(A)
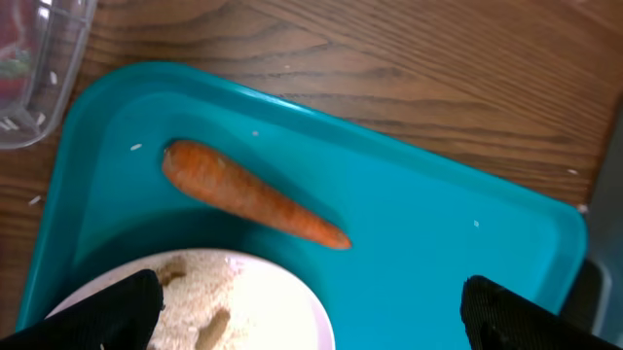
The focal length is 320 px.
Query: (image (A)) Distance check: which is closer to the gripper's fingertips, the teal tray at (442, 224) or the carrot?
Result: carrot
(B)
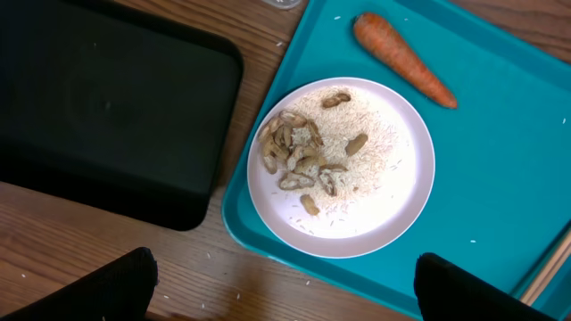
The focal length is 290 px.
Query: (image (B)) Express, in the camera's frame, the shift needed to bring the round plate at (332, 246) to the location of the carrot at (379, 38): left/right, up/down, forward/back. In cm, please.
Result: 3.2 to the right / 20.1 up / 6.1 back
